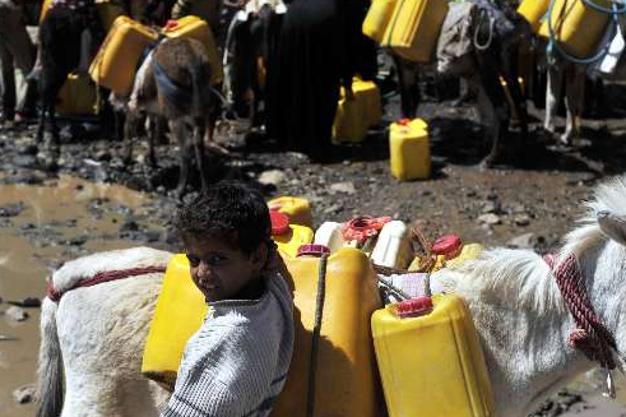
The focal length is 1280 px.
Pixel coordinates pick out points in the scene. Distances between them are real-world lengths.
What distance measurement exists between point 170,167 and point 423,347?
8641 mm

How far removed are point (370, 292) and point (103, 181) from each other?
7.98m

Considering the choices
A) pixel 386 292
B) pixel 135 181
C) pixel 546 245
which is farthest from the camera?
pixel 135 181

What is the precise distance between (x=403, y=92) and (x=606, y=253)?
29.6 feet

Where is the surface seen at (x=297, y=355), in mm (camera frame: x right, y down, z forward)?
(-42, 406, 3543)

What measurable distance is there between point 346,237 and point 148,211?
634cm

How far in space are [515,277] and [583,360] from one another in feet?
1.02

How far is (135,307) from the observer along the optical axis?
397 centimetres

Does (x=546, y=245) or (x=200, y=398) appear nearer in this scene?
(x=200, y=398)

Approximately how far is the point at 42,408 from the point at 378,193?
6.96 m

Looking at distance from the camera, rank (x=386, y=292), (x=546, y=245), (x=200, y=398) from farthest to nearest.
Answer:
(x=546, y=245) > (x=386, y=292) > (x=200, y=398)

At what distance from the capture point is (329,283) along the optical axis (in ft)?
11.8

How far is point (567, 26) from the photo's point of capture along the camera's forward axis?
1167 centimetres

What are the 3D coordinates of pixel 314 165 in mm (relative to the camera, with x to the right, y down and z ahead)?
(11, -402, 11906)

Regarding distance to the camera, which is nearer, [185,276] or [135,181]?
[185,276]

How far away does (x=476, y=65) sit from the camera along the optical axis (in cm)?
1172

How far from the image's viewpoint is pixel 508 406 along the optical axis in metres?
3.80

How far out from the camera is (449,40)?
1172 centimetres

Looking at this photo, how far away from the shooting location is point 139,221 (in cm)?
1022

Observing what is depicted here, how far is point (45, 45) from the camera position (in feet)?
40.8

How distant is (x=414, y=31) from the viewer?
1174cm

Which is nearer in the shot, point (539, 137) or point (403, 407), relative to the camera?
point (403, 407)

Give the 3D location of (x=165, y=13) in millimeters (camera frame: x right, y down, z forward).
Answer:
(-1598, -2108, 13810)
